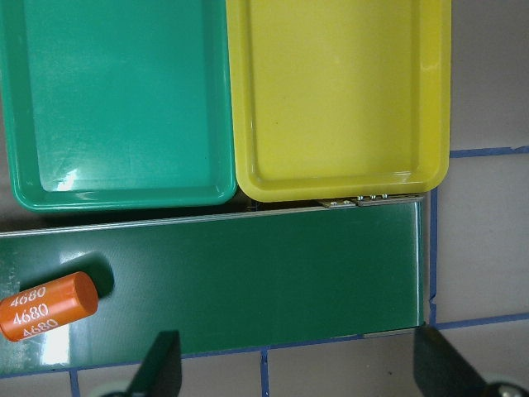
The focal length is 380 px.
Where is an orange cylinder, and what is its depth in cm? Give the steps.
Pixel: (39, 309)
Opposite edges: (39, 285), (54, 328)
Size in pixels = √((54 - 39)² + (328 - 285)²) = 46 px
True size ≈ 4.6 cm
Depth = focal length × true size / size in pixels = 380 × 4.6 / 46 = 38.0 cm
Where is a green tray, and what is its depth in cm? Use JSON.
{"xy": [116, 84], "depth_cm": 44.4}
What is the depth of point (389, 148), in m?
0.49
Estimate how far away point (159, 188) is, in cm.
46.4
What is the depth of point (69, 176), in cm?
45.1
